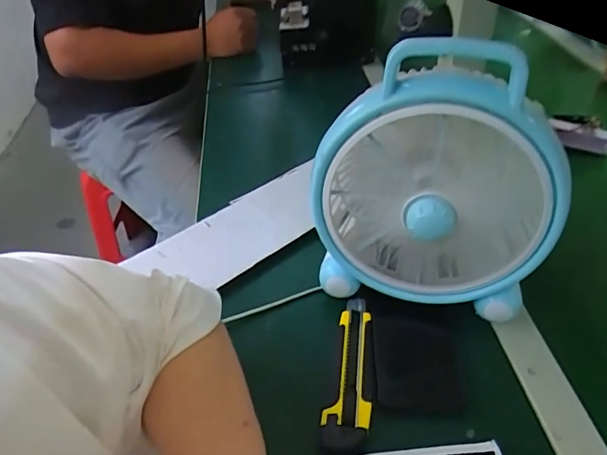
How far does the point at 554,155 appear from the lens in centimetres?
38.7

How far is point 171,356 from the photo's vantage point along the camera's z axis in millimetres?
336

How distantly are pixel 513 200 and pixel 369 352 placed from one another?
0.631 ft

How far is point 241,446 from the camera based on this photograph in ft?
1.032

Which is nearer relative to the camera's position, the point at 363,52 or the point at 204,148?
the point at 363,52

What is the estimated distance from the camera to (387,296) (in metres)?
0.485

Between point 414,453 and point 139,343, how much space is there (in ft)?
0.734

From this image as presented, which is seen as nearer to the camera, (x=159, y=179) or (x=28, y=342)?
(x=28, y=342)

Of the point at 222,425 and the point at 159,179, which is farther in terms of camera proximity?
the point at 159,179

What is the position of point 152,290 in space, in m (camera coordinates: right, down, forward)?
(-0.102, 0.043, 0.331)

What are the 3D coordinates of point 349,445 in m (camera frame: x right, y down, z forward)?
(0.036, 0.169, 0.381)

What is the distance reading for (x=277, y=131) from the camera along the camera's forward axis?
104.1 centimetres

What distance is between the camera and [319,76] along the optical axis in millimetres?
940

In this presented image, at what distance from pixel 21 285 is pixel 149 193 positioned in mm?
846

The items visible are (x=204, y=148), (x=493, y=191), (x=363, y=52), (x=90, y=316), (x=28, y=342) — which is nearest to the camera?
(x=28, y=342)

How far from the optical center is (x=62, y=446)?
0.887ft

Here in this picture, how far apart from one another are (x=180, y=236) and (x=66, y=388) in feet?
1.059

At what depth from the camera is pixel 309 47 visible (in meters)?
0.917

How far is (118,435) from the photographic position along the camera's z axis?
1.046ft

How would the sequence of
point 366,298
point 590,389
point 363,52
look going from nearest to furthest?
point 366,298 → point 363,52 → point 590,389

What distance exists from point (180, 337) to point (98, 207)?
3.586ft

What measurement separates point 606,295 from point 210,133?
0.892 m

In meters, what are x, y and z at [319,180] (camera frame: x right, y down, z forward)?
(0.014, -0.041, 0.424)
